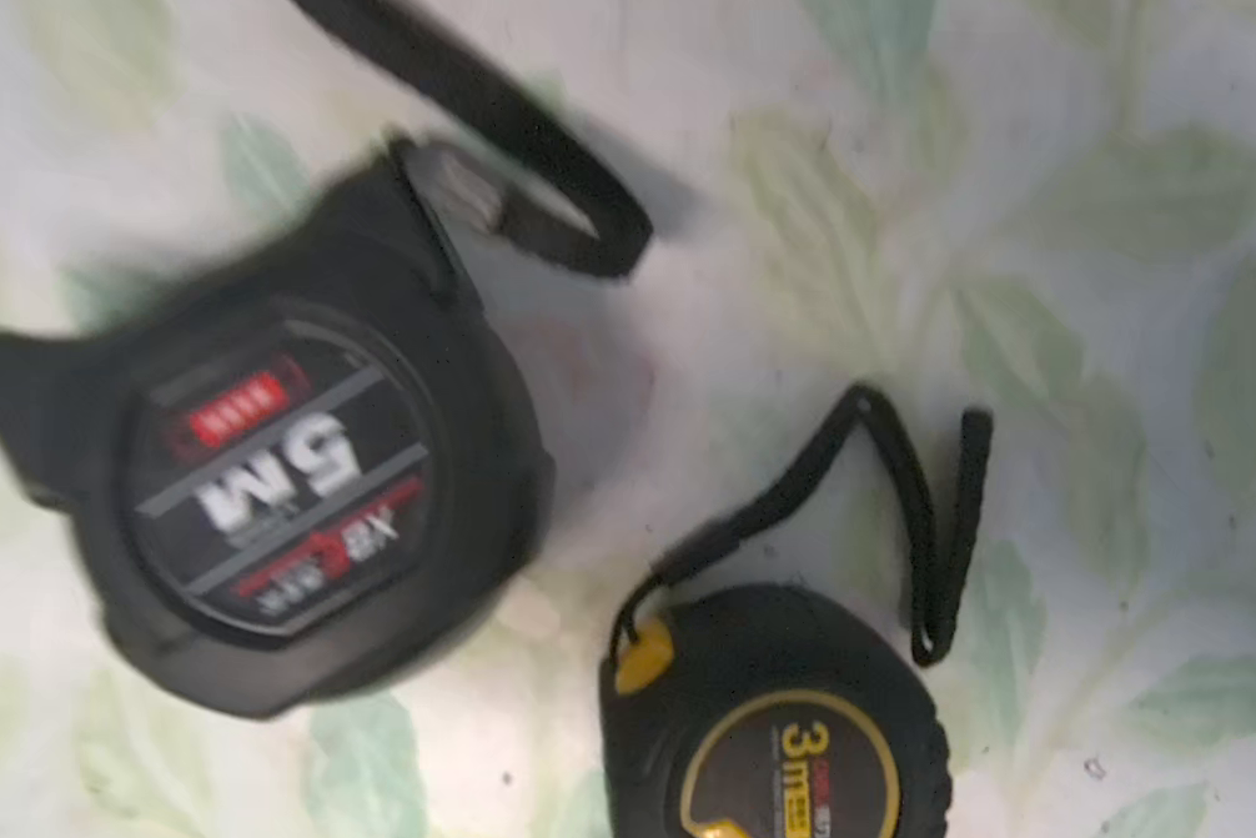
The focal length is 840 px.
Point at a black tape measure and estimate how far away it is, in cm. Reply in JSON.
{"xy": [773, 738], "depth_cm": 14.1}
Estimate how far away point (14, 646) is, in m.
0.15
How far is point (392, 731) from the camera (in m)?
0.17
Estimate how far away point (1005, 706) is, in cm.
18.8
